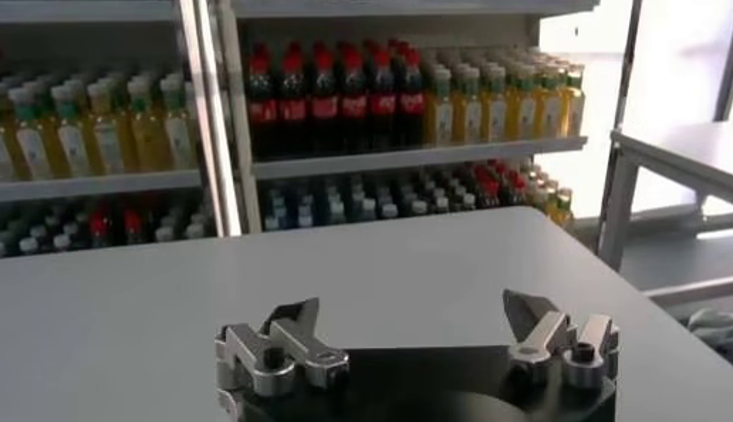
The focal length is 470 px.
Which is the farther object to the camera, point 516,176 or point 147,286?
point 516,176

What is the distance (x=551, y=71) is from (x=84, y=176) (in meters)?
1.139

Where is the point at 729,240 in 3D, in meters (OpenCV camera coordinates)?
(1.743, 0.144, 2.121)

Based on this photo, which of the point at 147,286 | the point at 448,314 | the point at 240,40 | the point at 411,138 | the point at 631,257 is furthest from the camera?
the point at 631,257

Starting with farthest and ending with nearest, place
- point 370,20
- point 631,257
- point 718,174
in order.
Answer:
point 631,257 > point 370,20 > point 718,174

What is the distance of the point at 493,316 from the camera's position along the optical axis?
447 millimetres

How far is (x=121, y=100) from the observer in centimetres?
109.1

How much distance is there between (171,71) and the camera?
1169mm

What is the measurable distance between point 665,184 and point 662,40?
71.3 cm

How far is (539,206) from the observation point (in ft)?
4.186

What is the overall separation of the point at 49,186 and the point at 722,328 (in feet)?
5.155

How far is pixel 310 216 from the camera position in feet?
4.019

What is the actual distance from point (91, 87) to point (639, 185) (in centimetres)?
220.4

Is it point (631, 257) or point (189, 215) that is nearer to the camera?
point (189, 215)

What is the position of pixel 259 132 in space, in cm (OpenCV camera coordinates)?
(-24.8, -18.2, 111.7)

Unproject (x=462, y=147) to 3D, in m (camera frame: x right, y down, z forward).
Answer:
(0.244, -0.162, 1.177)

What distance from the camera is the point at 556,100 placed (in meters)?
1.180

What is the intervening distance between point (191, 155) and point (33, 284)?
60.3cm

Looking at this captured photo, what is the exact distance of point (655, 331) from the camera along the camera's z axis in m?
0.411

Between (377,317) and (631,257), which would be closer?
(377,317)

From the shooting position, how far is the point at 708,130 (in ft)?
3.396

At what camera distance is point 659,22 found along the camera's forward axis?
1767 millimetres

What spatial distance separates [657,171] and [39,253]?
138.4 centimetres
